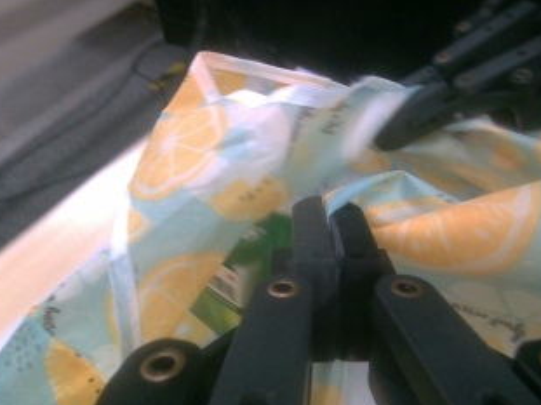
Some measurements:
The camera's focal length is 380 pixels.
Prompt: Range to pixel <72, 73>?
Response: 1.713m

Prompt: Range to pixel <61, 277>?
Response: 0.417m

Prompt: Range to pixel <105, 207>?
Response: 0.470m

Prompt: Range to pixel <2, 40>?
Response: 1.233m

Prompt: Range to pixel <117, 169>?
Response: 0.506m

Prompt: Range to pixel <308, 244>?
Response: 0.087m

